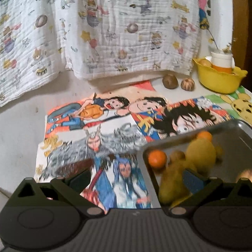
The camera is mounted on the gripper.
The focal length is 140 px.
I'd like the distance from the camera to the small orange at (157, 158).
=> Looks like 24.8 centimetres.
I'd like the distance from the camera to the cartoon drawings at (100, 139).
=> Looks like 32.1 centimetres.
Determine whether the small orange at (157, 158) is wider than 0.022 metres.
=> yep
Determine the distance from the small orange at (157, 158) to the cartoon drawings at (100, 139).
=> ~14.3 centimetres
